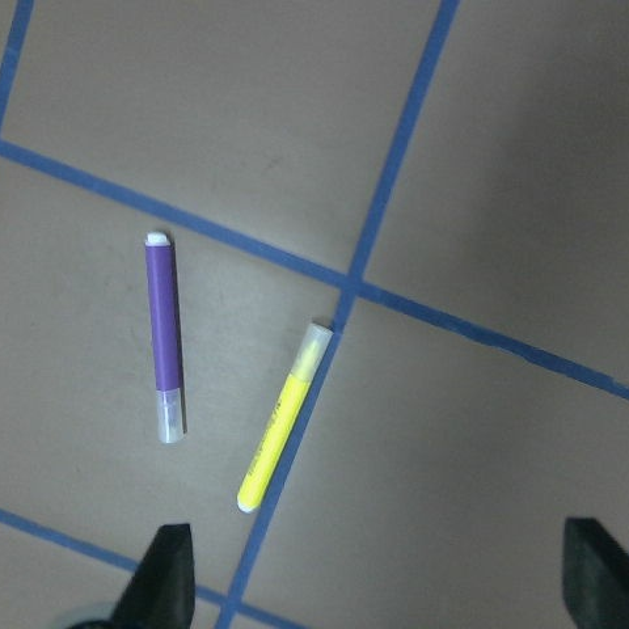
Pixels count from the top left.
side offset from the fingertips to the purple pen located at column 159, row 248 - Left by 11.8 cm
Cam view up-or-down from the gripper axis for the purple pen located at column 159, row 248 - Up
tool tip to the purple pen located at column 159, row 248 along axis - 22.3 cm
